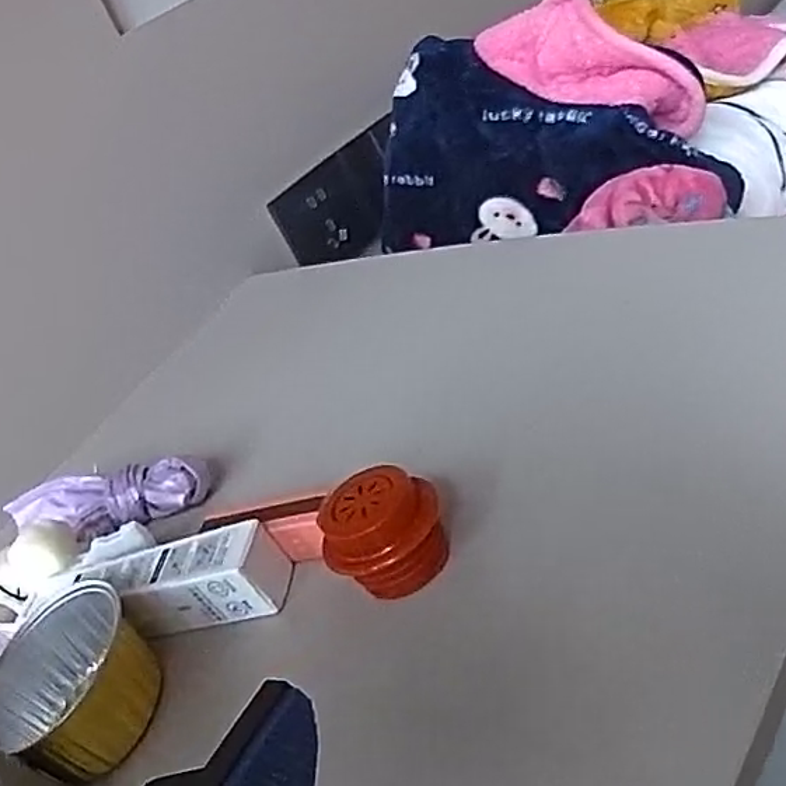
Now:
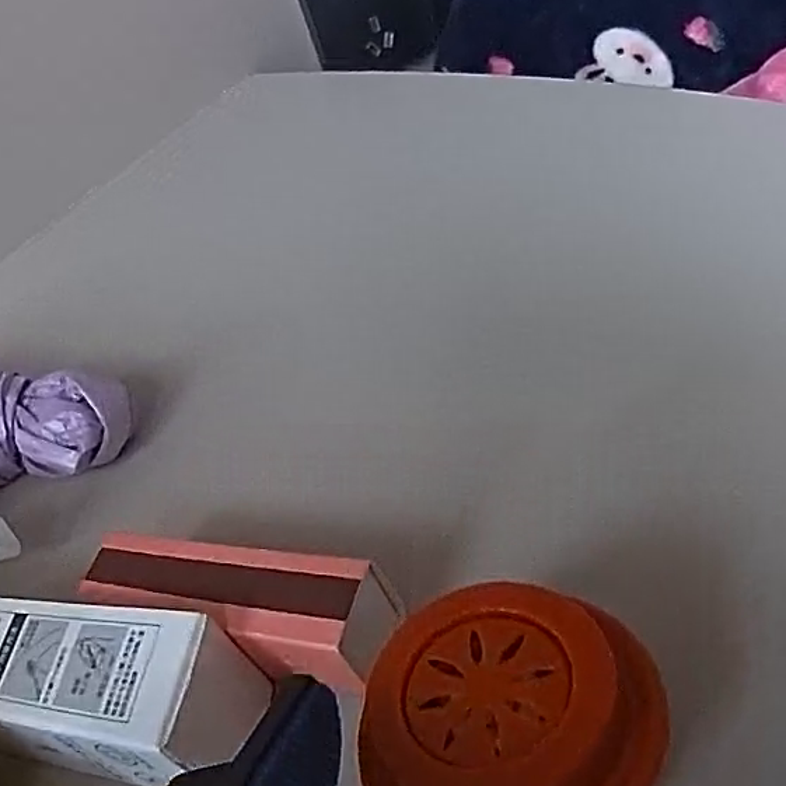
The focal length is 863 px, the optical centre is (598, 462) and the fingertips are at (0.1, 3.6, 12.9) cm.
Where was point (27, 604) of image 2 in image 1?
[169, 544]
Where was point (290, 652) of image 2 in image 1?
[295, 534]
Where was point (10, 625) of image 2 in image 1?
[161, 555]
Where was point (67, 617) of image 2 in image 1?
[191, 541]
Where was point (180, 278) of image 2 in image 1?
[225, 408]
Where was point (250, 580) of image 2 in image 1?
[277, 508]
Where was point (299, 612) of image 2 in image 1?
[300, 514]
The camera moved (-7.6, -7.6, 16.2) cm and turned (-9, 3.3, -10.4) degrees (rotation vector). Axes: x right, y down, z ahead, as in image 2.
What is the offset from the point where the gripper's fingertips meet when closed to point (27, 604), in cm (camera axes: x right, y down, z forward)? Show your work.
In image 1: (169, 544)
Lens distortion: too large to triangulate
Depth by eye ≈ 13.9 cm
Right of the camera ≈ -11.1 cm
Down from the camera ≈ 2.7 cm
Offset = (right, down, depth) - fingertips = (-11.1, 2.7, 13.9) - (0.1, 3.6, 12.9) = (-11.2, -0.9, 1.0) cm
Between the fingers? no
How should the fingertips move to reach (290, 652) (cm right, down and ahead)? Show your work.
In image 1: (295, 534)
Lens distortion: significant, but it mostly cancels in the depth
With the camera's turn undone = (295, 534) rotated by (9, -3.3, 10.4) degrees = (241, 337)
Parallax in y = 337 - 652 = -315 px
Pixels from centre = 337 - 462 = -125 px
Depth = (focal length * move down - pixels from centre * move ahead) / parallax = (863 * (-7.6) - (-125) * 16.2) / (-315) = (-6558.8 - (-2025)) / (-315) = -4533.8 / (-315) = 14.4 cm
Right of the camera ≈ -5.5 cm
Down from the camera ≈ 3.4 cm
Offset = (right, down, depth) - fingertips = (-5.5, 3.4, 14.4) - (0.1, 3.6, 12.9) = (-5.6, -0.2, 1.5) cm
Between the fingers? no
